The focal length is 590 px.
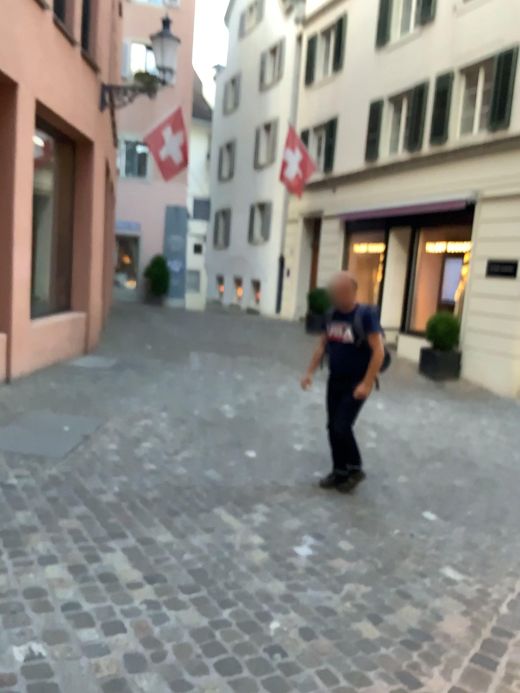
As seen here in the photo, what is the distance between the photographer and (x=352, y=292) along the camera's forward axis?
4.28 meters

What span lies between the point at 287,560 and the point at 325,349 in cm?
170

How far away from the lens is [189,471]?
4242 millimetres

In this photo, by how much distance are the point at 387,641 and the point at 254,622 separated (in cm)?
56

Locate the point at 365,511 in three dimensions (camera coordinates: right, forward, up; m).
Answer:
(0.73, 4.04, -1.19)

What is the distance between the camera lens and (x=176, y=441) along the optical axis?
191 inches

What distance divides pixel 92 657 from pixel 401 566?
6.13 ft

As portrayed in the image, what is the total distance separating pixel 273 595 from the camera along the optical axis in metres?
2.69

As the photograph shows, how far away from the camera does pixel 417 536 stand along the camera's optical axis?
12.5 ft

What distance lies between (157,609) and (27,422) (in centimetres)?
262

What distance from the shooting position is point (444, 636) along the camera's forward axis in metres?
2.58

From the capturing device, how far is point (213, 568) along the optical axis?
112 inches

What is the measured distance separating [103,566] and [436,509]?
2.74 m

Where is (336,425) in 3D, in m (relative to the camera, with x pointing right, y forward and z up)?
(0.57, 4.34, -0.64)

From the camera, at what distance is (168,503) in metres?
3.61

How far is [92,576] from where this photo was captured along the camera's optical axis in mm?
2592

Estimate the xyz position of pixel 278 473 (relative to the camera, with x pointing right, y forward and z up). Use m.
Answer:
(0.15, 4.39, -1.01)
